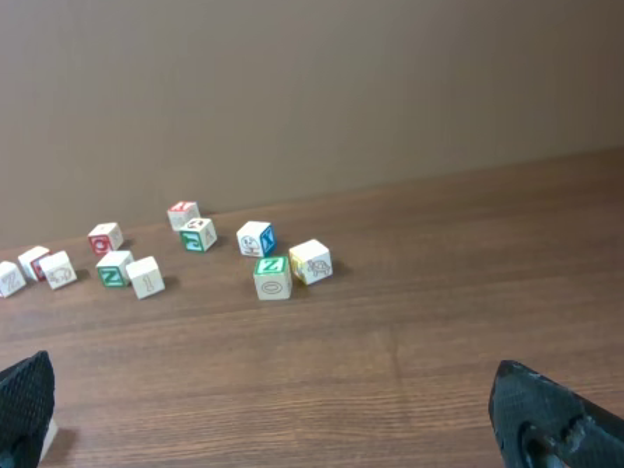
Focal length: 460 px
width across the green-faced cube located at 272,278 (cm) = 3
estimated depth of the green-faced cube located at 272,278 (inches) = 17
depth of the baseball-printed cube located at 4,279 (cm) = 54
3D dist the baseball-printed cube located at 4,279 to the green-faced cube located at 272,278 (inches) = 13
